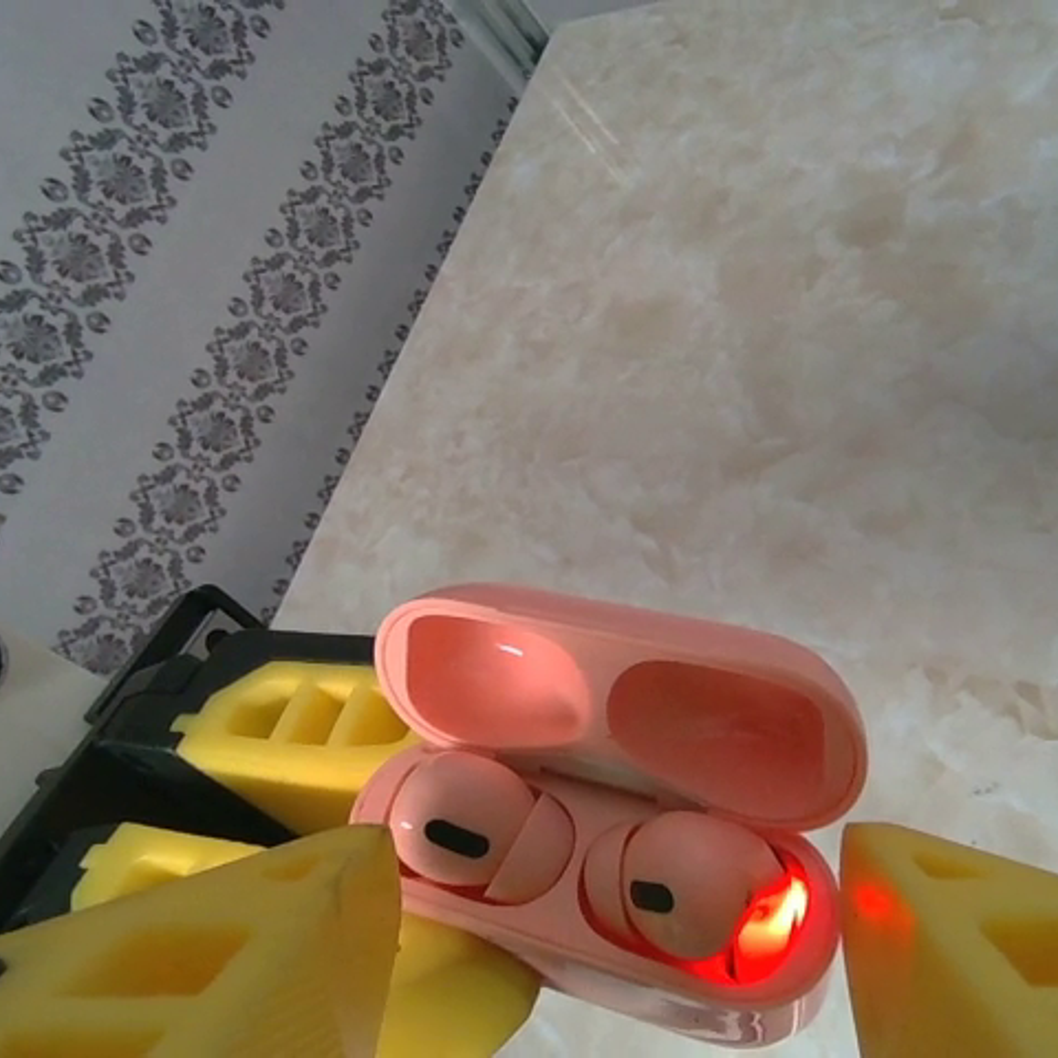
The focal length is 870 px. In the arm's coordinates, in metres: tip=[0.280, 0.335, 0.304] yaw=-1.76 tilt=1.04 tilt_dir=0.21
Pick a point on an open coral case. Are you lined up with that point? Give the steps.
Open coral case: at (633, 710)
Spot straight below the gripper: (631, 868)
Gap right in the image ≈ 0.002 m
Gap up in the image ≈ 0.018 m
Image right, in the arm's axes = (cos(yaw), sin(yaw)) = (cos(-1.76), sin(-1.76)) = (-0.188, -0.982)
Image up, in the arm's axes = (-sin(yaw), cos(yaw)) = (0.982, -0.188)
Move = gap right × image right + gap up × image up = 0.002 × (-0.188, -0.982) + 0.018 × (0.982, -0.188) = (0.017, -0.005) m
Target = tip + move = (0.280, 0.335) + (0.017, -0.005) = (0.297, 0.330) m
Distance to move = √(0.017² + (-0.005)²) = 0.018 m
Lined up (within 0.02 m)? 0.018 < 0.02, so yes
